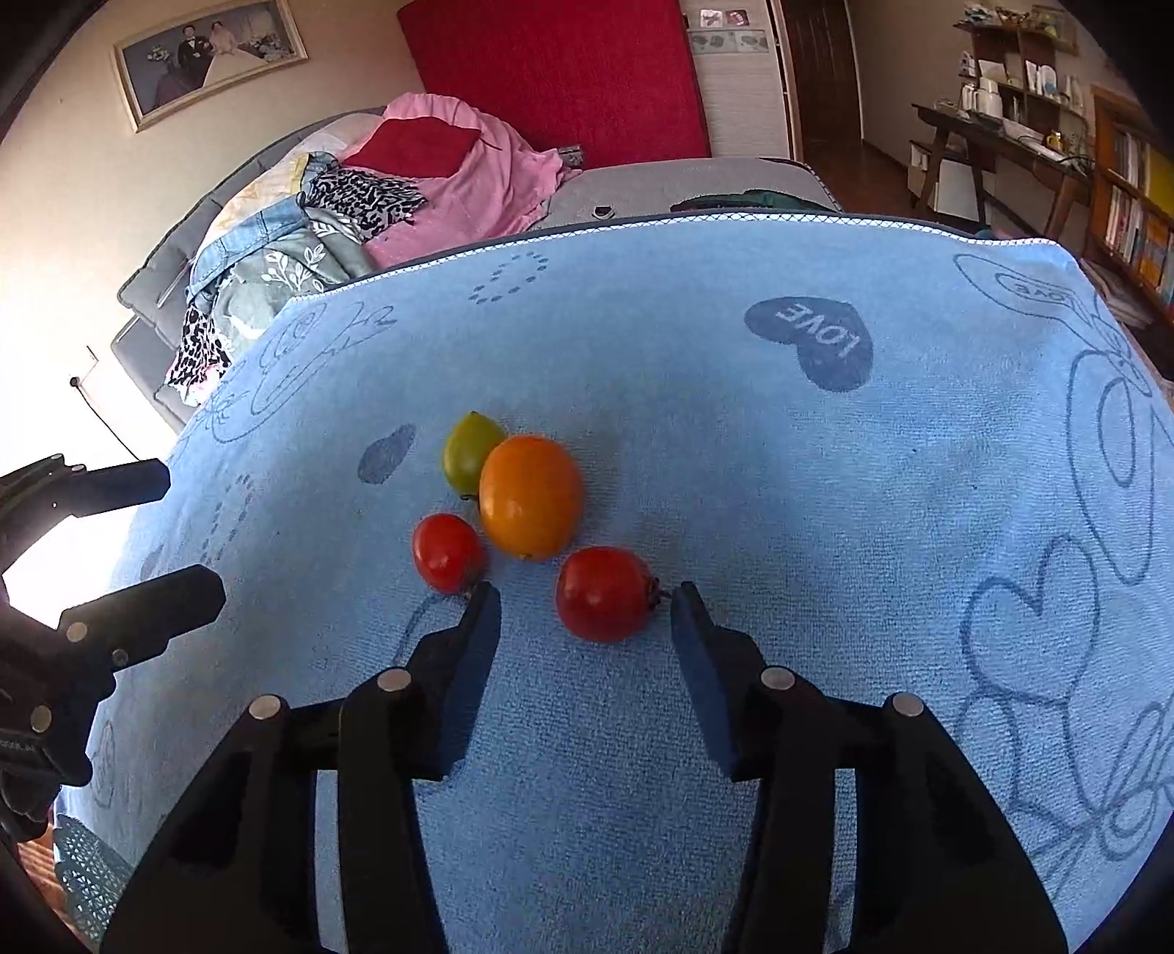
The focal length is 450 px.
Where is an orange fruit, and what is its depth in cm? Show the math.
Pixel: (532, 485)
Endpoints: (530, 434), (530, 559)
Size in pixels = 559 − 434 = 125 px
Actual size ≈ 4.0 cm
Depth = focal length × actual size ÷ size in pixels = 450 × 4.0 ÷ 125 = 14.4 cm
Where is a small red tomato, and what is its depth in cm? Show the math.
Pixel: (609, 594)
Endpoints: (556, 594), (659, 594)
Size in pixels = 659 − 556 = 103 px
Actual size ≈ 2.9 cm
Depth = focal length × actual size ÷ size in pixels = 450 × 2.9 ÷ 103 = 12.7 cm
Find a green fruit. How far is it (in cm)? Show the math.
Pixel: (475, 435)
Endpoints: (452, 486), (486, 418)
Size in pixels = √((486 − 452)² + (486 − 418)²) = 76 px
Actual size ≈ 2.9 cm
Depth = focal length × actual size ÷ size in pixels = 450 × 2.9 ÷ 76 = 17.2 cm
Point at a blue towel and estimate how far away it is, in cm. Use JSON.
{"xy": [899, 445], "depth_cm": 14.0}
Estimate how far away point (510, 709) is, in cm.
12.6
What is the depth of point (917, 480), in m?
0.130
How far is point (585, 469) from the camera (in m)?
0.174
